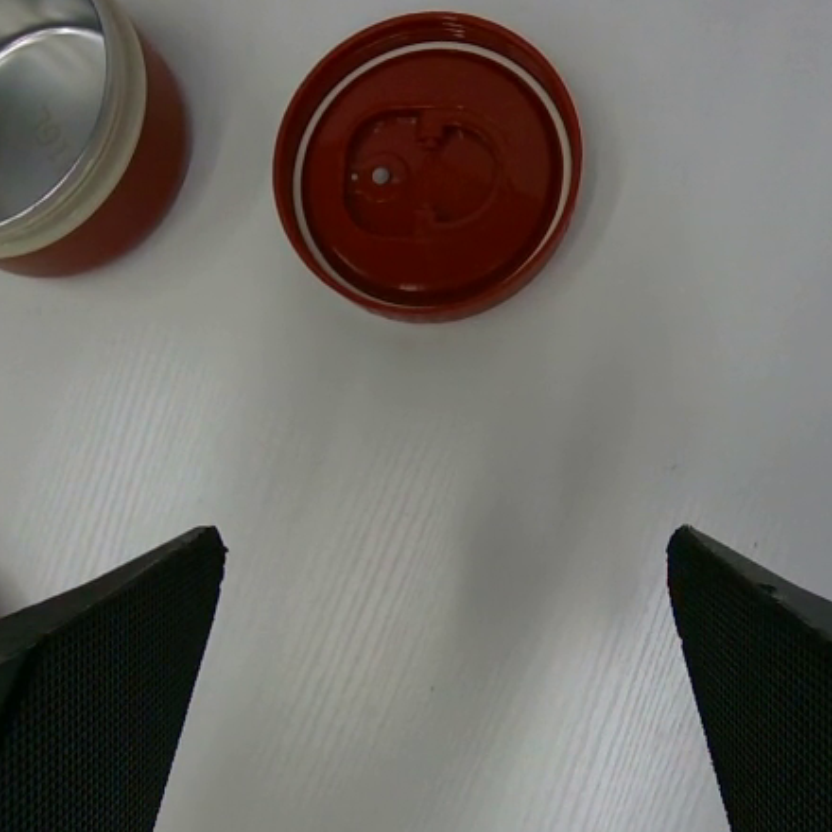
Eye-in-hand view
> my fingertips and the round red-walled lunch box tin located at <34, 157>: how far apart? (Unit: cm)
27.8 cm.
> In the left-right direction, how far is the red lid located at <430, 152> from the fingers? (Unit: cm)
0.6 cm left.
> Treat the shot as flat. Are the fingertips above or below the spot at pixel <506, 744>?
Above.
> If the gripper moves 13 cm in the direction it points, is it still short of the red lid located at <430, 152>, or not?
Yep.
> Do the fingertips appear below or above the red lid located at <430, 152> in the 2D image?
Below.
